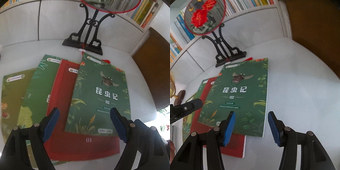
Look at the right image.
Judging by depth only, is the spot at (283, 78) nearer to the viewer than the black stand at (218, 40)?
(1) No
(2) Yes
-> 2
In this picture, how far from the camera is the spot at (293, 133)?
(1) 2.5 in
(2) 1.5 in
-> 1
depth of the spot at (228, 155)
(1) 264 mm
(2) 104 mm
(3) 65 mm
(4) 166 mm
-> 2
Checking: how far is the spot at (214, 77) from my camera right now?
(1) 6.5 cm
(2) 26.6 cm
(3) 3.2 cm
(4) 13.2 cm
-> 2
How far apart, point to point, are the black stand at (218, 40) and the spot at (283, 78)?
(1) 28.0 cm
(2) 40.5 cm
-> 1
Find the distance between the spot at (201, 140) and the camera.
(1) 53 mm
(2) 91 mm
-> 1
